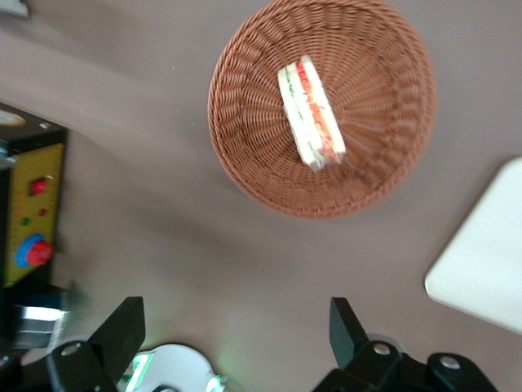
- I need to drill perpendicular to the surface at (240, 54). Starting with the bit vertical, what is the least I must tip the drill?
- approx. 63°
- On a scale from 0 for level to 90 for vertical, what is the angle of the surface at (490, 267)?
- approx. 1°
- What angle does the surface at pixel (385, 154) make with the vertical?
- approx. 40°
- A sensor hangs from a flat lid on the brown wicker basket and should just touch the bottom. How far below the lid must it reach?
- approx. 4.3 cm
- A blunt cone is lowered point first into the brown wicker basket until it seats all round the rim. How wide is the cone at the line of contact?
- approx. 28.0 cm
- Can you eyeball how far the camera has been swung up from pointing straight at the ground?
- approx. 21°
